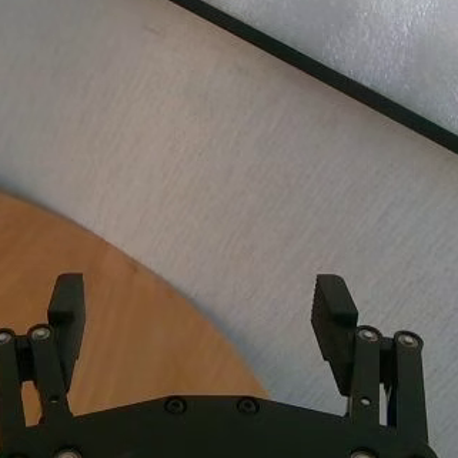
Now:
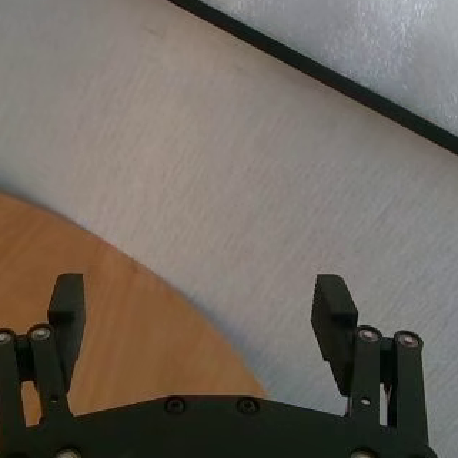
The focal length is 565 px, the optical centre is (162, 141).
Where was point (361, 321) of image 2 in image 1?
[362, 321]
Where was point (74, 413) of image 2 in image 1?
[74, 413]
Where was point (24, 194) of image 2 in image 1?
[25, 194]
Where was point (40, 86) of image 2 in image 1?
[41, 85]
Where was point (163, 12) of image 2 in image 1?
[164, 11]
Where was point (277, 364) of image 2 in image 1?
[278, 364]
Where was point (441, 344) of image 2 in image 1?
[442, 344]
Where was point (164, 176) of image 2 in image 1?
[165, 176]
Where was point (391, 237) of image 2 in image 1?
[392, 237]
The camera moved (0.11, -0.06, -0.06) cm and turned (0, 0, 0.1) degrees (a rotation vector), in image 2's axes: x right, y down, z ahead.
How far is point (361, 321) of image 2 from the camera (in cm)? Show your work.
In image 1: (362, 321)
Lens distortion: small
With the camera's turn undone = (362, 321) rotated by (0, 0, -0.1) degrees = (362, 321)
Disparity in x = 362 − 361 = 1 px, too small to triangulate
Estimated depth ≈ 47.4 cm
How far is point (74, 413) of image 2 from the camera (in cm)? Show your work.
In image 1: (74, 413)
Lens distortion: small
With the camera's turn undone = (74, 413) rotated by (0, 0, -0.1) degrees = (74, 413)
Disparity in x = 74 − 74 = 0 px, too small to triangulate
Estimated depth ≈ 37.2 cm
